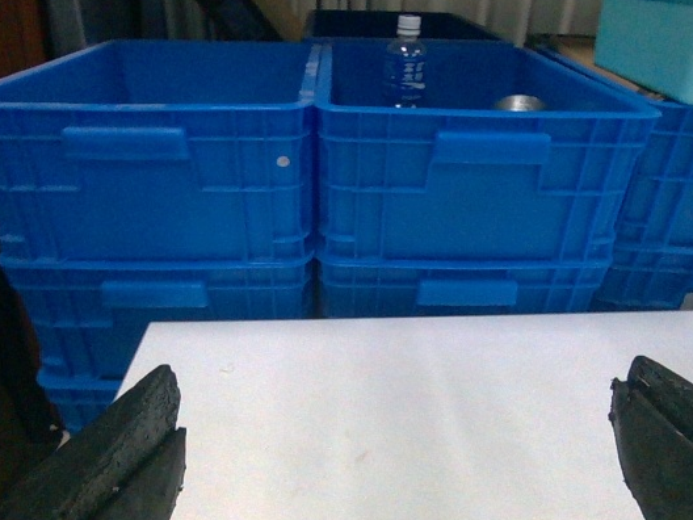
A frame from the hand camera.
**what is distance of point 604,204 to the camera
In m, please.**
0.526 metres from the camera.

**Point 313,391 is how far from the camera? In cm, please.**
I'd say 45.9 centimetres.

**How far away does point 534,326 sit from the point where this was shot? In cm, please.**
The camera is 54.0 centimetres from point 534,326.

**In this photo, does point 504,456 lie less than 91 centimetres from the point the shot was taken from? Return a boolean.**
True

